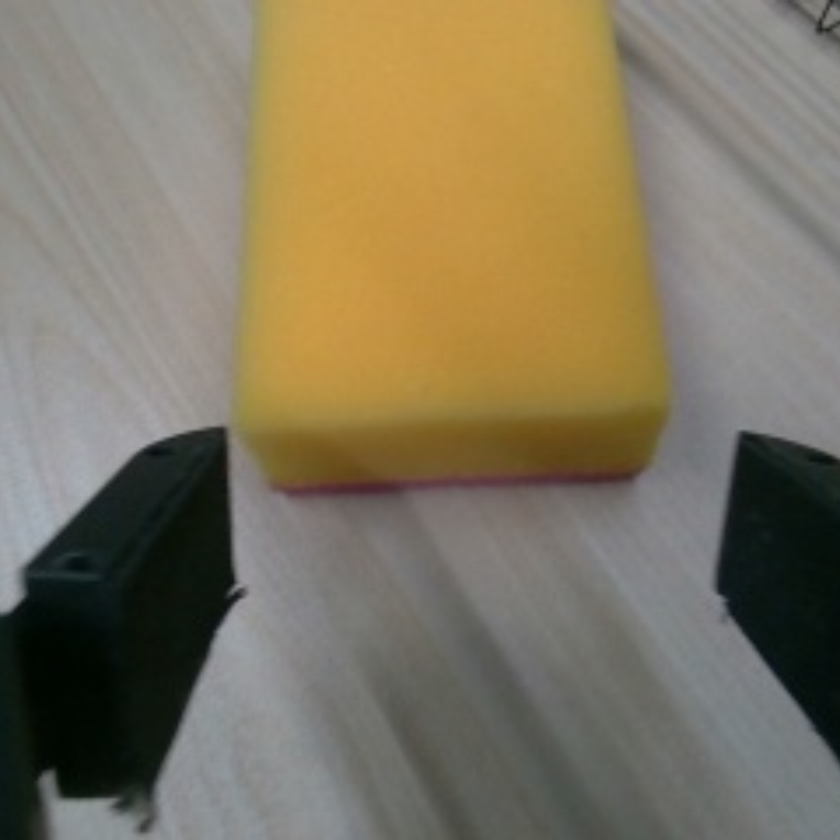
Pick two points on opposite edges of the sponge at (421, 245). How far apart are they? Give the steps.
Actual span: about 6.9 cm
Opposite edges: (246, 245), (645, 245)
Span in pixels = 645 - 246 = 399 px
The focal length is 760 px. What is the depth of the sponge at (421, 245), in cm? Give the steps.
Depth = focal length * actual span / span in pixels = 760 * 6.9 / 399 = 13.1 cm
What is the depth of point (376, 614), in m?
0.137
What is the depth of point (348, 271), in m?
0.131
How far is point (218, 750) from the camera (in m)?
0.132
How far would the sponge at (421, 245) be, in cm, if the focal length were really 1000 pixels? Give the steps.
Depth = focal length * actual span / span in pixels = 1000 * 6.9 / 399 = 17.3 cm
